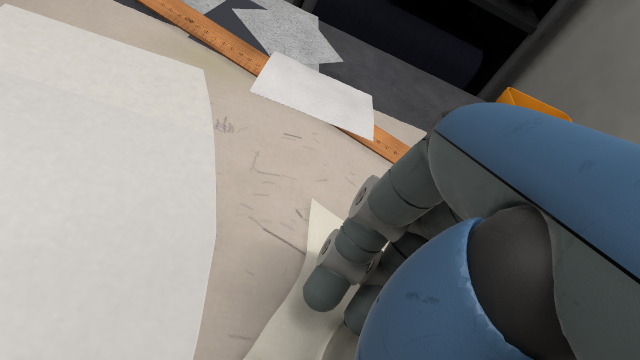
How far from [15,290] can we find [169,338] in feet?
0.271

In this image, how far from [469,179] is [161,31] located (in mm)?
388

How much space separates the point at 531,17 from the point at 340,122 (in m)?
0.739

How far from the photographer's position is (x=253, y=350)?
286mm

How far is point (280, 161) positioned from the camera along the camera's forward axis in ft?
1.336

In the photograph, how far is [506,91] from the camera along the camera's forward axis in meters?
0.631

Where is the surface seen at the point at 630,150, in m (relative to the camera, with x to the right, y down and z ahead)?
(0.068, -0.006, 0.105)

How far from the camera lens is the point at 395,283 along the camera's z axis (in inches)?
5.08

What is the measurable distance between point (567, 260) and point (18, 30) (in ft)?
1.363

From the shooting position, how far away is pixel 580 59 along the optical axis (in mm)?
891

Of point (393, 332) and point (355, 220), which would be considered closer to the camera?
point (393, 332)

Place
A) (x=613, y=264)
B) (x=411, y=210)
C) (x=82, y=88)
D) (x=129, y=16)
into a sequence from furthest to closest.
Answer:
(x=129, y=16) > (x=82, y=88) > (x=411, y=210) > (x=613, y=264)

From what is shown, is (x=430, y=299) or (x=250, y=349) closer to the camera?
(x=430, y=299)

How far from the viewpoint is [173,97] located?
15.74 inches

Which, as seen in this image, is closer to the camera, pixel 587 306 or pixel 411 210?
pixel 587 306

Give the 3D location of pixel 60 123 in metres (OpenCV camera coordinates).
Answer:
(-0.178, -0.039, 0.332)

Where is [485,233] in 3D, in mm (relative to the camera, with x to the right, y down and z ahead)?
(40, 13, 116)

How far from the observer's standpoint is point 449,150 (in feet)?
0.544

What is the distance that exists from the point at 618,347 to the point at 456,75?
3.588ft

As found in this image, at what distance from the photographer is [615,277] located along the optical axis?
8.4 centimetres

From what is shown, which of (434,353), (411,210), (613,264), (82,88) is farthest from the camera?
(82,88)

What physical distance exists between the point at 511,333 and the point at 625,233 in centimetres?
3.4

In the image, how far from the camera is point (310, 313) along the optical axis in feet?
1.051
